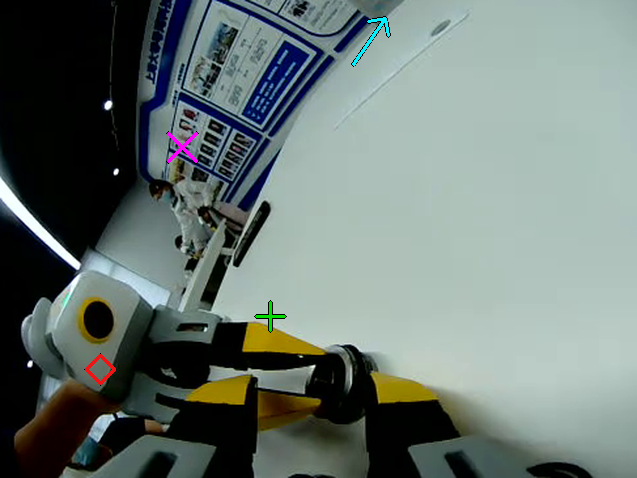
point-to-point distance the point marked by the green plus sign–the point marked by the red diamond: 21 centimetres
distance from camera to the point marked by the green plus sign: 30 centimetres
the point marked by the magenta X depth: 293 centimetres
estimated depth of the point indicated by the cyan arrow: 66 centimetres
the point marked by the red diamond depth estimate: 11 centimetres
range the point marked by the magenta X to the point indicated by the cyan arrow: 296 centimetres
